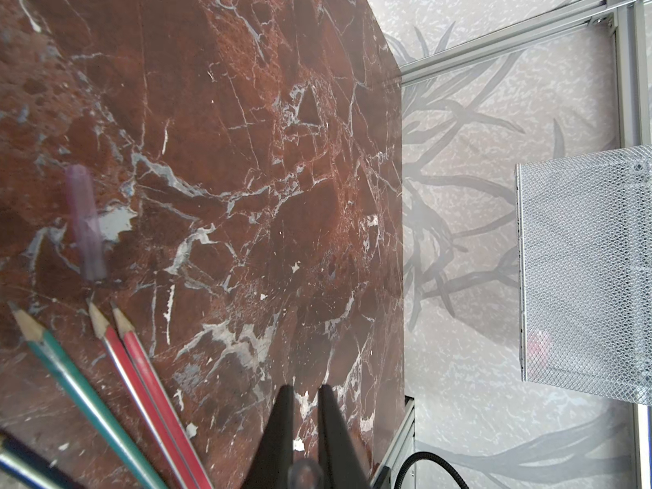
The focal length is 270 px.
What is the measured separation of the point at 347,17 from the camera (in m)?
0.379

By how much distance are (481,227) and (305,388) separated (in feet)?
1.712

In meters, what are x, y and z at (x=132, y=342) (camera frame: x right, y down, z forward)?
(-0.095, 0.045, 0.127)

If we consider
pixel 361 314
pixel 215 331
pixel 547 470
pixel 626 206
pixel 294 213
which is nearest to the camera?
pixel 215 331

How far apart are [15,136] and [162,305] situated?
0.093 meters

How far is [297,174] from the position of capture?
0.267 metres

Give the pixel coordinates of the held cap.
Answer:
(303,468)

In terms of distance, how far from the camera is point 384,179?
0.515 metres

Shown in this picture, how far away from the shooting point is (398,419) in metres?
0.570

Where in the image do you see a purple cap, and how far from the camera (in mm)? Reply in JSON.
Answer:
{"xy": [85, 220], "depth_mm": 116}

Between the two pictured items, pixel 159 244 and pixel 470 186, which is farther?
pixel 470 186

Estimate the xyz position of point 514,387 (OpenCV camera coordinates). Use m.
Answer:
(0.375, 0.269, 0.583)

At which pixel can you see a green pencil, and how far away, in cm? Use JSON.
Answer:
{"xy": [86, 395], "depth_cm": 11.3}

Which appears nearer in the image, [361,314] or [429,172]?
[361,314]

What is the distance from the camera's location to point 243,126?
0.672 ft

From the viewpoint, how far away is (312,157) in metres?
0.293

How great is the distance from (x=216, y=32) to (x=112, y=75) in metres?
0.087

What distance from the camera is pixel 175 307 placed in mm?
155

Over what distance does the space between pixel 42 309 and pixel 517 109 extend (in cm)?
75.8

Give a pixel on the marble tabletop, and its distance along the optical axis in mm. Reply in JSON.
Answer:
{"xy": [254, 170], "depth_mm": 214}

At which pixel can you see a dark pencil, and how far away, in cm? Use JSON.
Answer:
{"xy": [0, 457], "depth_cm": 8.9}

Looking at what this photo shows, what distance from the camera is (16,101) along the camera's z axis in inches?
3.84
